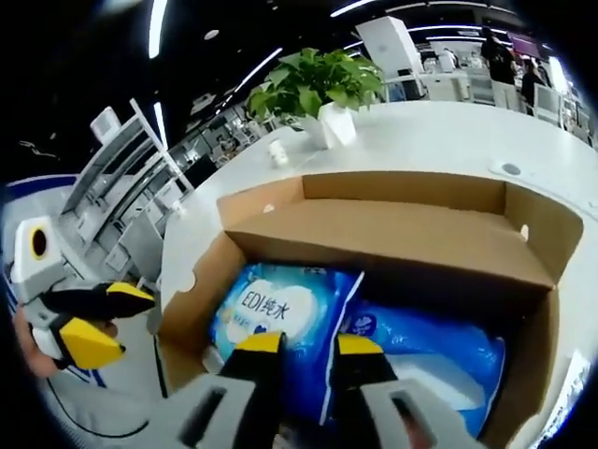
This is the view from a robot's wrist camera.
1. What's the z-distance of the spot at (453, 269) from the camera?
The distance between the lens and the spot at (453, 269) is 7.7 cm.
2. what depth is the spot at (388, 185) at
The depth of the spot at (388, 185) is 22.4 cm.
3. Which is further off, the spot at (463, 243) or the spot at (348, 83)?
Between the spot at (463, 243) and the spot at (348, 83), the object deeper in the scene is the spot at (348, 83).
